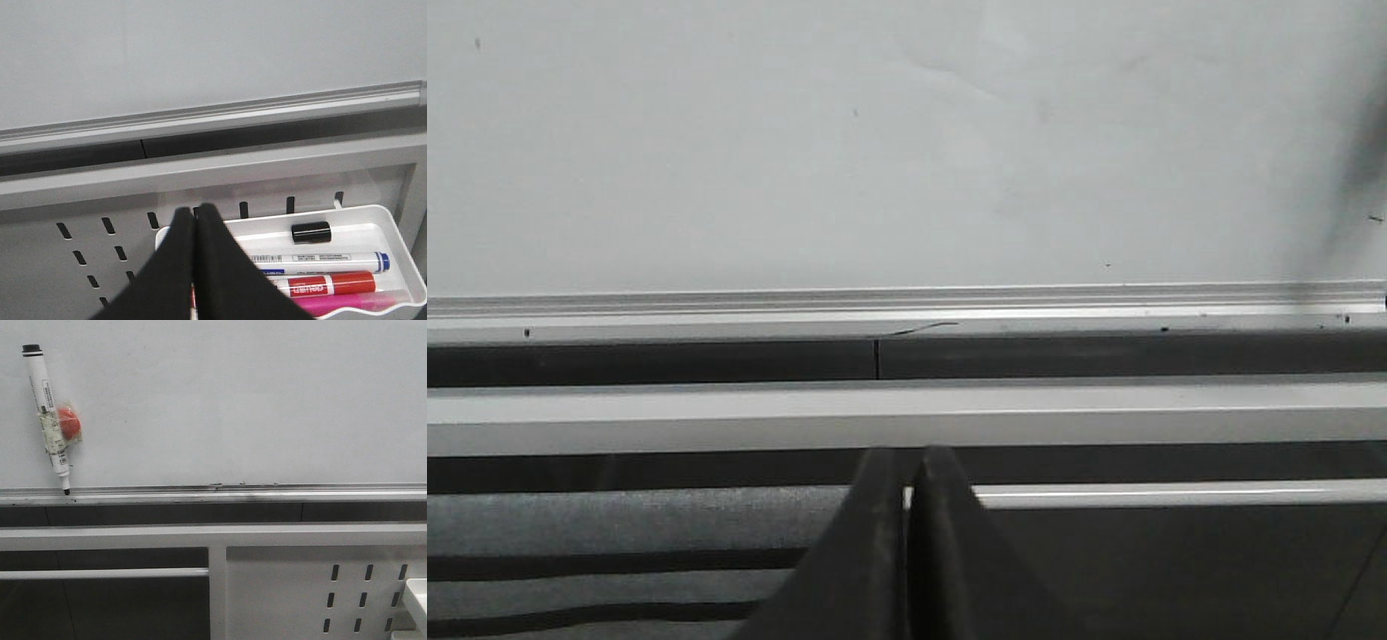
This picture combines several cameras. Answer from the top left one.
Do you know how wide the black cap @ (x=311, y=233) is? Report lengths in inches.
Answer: ~0.7 inches
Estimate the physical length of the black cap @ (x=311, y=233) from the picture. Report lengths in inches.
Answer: ~1.2 inches
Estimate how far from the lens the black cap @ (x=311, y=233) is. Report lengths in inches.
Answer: ~12.6 inches
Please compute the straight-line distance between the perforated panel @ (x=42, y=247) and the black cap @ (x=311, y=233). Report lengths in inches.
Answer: ~9.6 inches
